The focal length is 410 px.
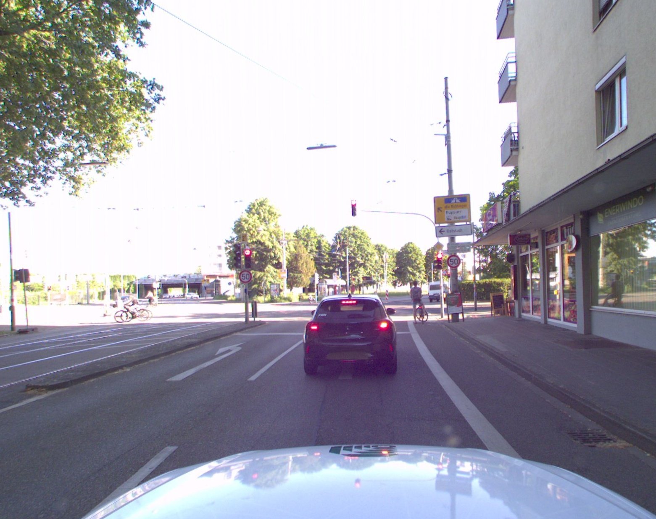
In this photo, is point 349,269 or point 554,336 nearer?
point 554,336

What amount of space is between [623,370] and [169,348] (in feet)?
31.8

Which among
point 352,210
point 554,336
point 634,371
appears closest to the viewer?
point 634,371

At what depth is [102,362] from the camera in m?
8.45

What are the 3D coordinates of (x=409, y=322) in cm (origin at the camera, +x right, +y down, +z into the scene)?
(365, 278, 1771)

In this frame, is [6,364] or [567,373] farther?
[6,364]

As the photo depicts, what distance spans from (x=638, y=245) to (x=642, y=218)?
1.31 m

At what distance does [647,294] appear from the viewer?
851cm

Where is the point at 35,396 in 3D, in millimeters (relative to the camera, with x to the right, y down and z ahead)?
(-4256, 2003, 6191)

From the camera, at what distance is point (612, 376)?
18.5ft

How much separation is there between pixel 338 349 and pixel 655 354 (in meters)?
5.72

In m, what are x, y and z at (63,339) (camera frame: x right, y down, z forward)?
(-9.34, 2.85, 15.11)

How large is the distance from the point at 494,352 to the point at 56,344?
13294 millimetres

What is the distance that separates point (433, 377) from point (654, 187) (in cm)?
537

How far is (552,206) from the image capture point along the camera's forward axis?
9585mm

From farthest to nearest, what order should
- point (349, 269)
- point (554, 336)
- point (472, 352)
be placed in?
point (349, 269) > point (554, 336) > point (472, 352)

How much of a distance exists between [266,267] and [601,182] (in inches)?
2197

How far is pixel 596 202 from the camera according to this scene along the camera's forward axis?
9.26 metres

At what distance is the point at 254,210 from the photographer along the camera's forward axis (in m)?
61.5

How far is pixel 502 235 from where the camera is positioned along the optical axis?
15191 millimetres

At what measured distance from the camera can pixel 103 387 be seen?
269 inches

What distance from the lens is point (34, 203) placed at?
23098 mm

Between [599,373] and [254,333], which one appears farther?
[254,333]
